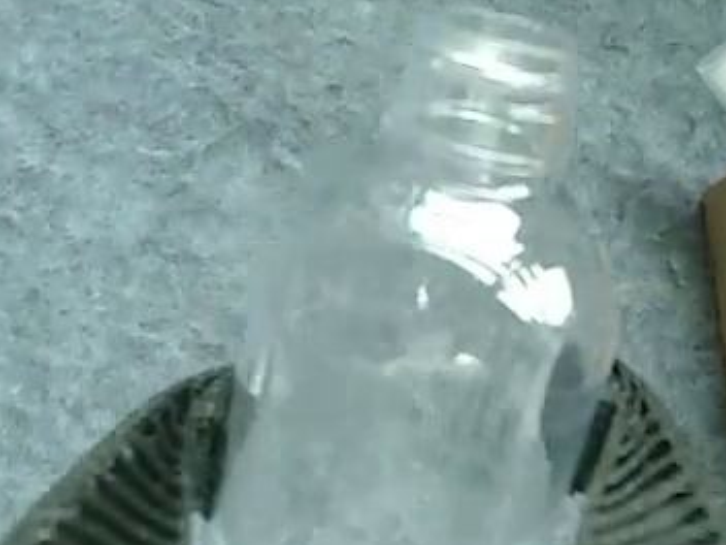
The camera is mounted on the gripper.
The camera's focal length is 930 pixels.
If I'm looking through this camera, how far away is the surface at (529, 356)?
11.5 centimeters.

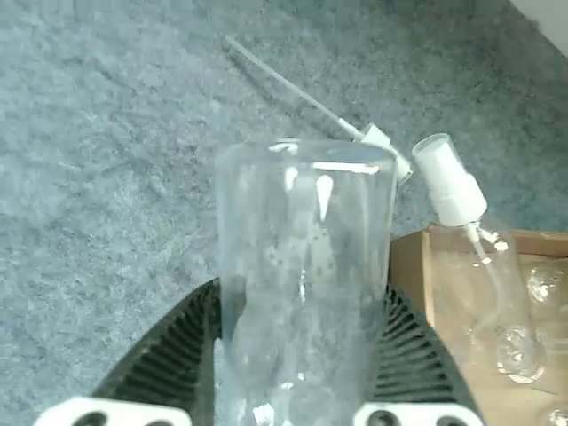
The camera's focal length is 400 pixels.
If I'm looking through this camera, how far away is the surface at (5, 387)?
18.7 centimeters.

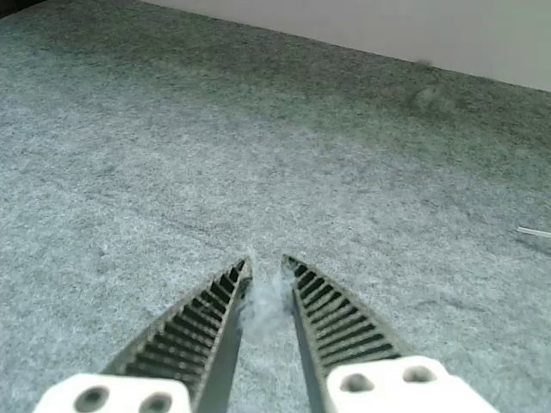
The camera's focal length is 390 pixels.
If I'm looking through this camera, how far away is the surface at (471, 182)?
29.3 centimeters.

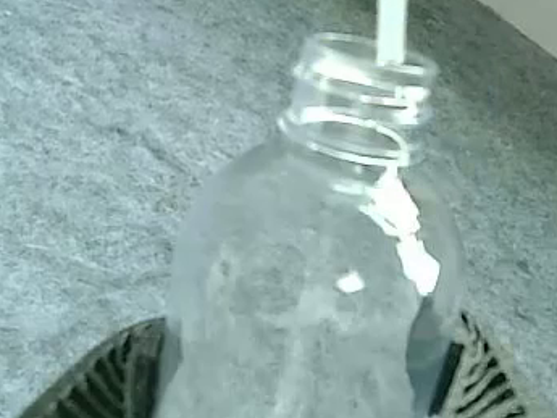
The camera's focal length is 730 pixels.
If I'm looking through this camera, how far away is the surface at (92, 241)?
24.6 centimeters.

